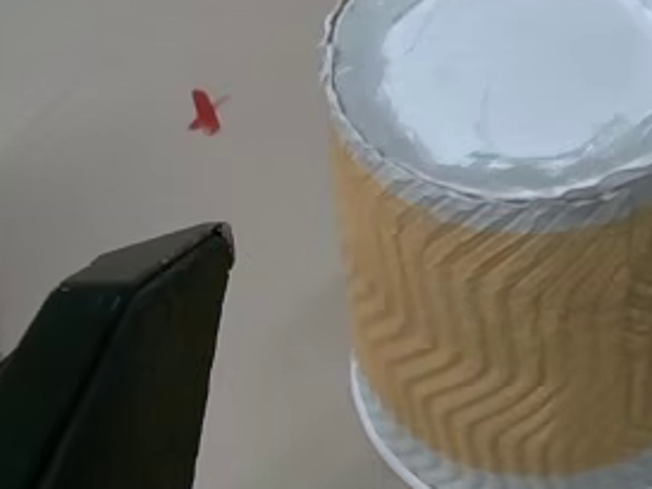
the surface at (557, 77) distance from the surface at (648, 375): 0.049 m
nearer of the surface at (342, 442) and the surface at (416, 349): The surface at (416, 349)
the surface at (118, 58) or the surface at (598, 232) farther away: The surface at (118, 58)
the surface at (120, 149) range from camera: 0.233 m
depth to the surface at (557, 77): 0.114 m
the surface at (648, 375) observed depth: 0.135 m
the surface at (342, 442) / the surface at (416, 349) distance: 0.046 m
